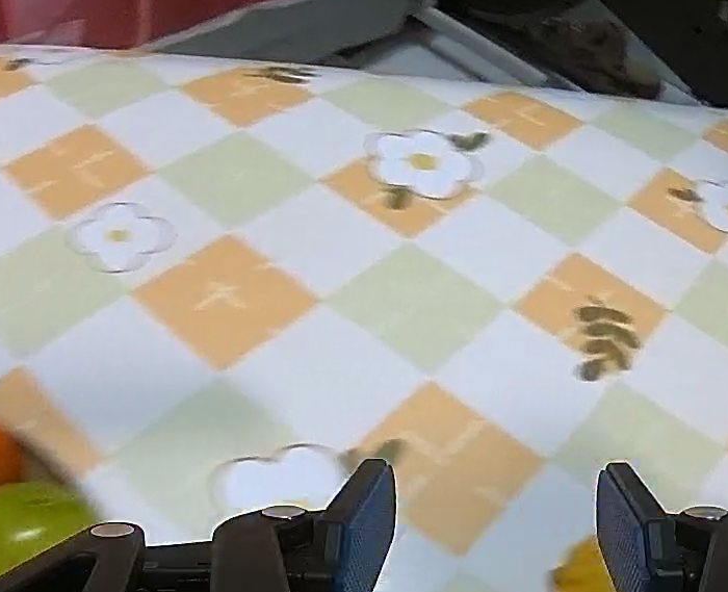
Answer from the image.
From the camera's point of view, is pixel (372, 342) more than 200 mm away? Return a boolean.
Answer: true
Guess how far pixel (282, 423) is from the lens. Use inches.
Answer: 10.9 in
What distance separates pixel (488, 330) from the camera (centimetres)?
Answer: 32.2 cm
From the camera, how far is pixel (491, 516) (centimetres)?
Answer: 26.2 cm
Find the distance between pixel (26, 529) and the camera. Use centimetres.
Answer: 18.6 cm
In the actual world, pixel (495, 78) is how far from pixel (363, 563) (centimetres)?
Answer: 132.1 cm
